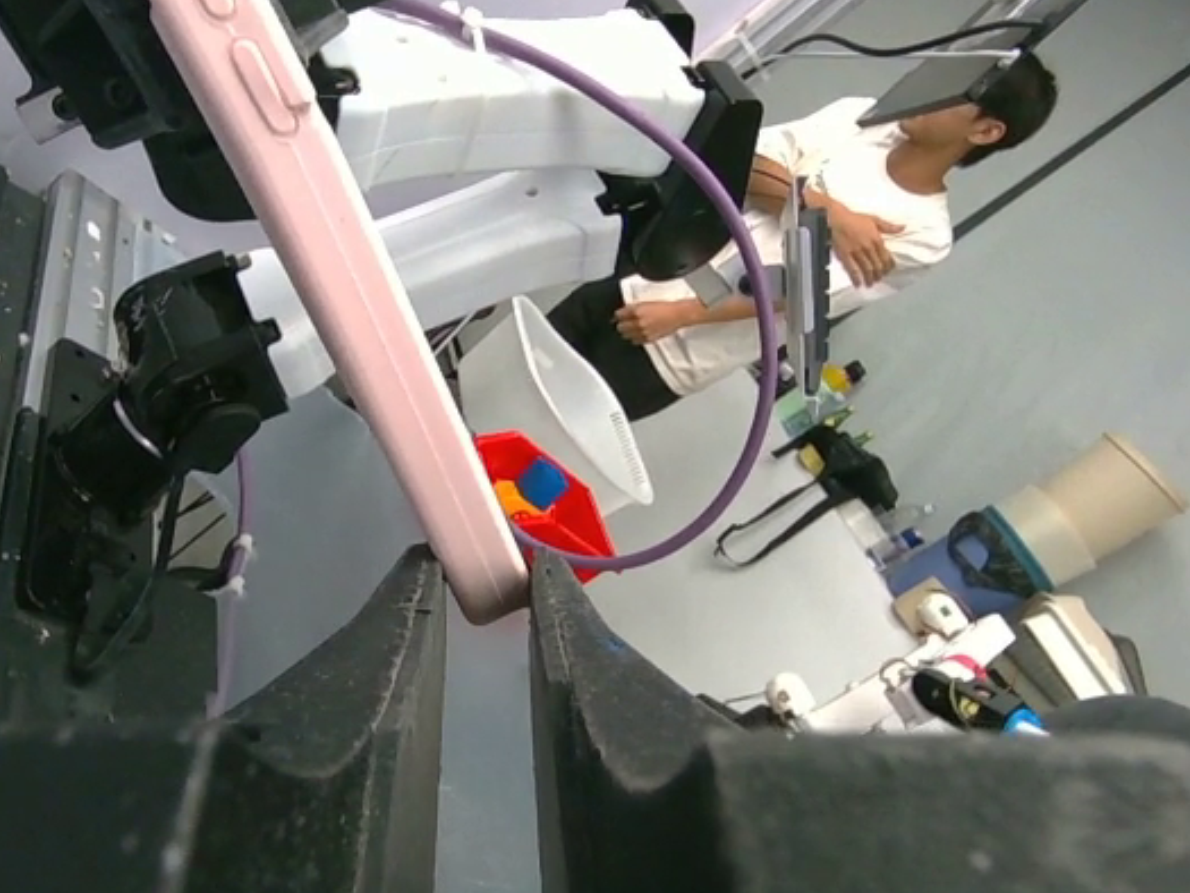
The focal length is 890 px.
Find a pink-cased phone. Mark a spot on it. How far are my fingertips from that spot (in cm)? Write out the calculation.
Where the fingertips would meet: at (486, 567), depth: about 14.9 cm
Pink-cased phone: at (214, 14), depth: about 10.1 cm
Ahead = object depth - fingertip depth = 10.1 - 14.9 = -4.8 cm
Right of the fingertips: about -3.1 cm
Down from the fingertips: about -6.9 cm
Distance = sqrt(ahead^2 + right^2 + down^2) = sqrt((-4.8)^2 + (-3.1)^2 + (-6.9)^2) = 9.0 cm
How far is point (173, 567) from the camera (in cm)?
51.4
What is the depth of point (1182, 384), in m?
2.251
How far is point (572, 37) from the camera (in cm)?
39.0
